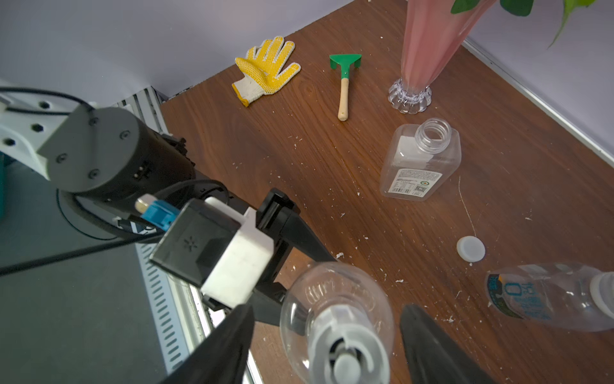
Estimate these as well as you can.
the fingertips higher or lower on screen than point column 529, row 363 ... Higher.
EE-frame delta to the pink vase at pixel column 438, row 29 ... Right by 0.172 metres, up by 0.147 metres, forward by 0.320 metres.
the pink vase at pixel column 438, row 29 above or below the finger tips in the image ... Above.
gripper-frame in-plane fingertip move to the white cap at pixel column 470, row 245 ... Right by 0.260 metres, down by 0.153 metres.
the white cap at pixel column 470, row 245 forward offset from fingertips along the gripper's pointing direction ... 0.235 metres.
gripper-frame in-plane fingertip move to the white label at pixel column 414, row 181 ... Right by 0.151 metres, down by 0.049 metres.
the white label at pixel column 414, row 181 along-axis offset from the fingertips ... 0.252 metres.
